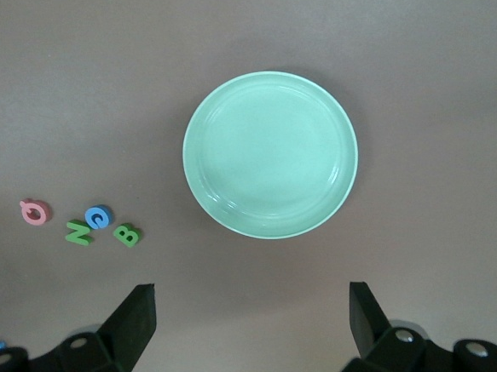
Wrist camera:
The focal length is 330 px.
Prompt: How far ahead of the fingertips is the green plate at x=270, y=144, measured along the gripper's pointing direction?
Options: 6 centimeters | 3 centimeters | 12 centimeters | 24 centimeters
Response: 24 centimeters

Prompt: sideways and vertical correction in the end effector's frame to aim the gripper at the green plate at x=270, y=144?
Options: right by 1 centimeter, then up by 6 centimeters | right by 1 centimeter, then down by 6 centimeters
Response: right by 1 centimeter, then up by 6 centimeters

